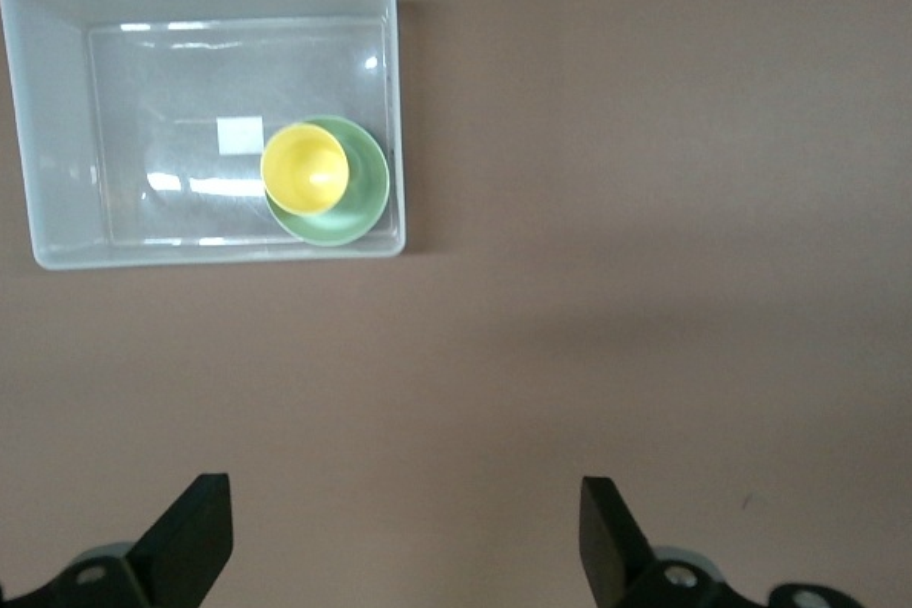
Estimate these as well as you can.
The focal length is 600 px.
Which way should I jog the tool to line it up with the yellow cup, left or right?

Left.

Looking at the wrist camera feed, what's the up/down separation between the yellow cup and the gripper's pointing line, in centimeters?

Up: 14.1 centimetres.

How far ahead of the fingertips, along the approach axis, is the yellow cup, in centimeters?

Around 35.7 centimetres.

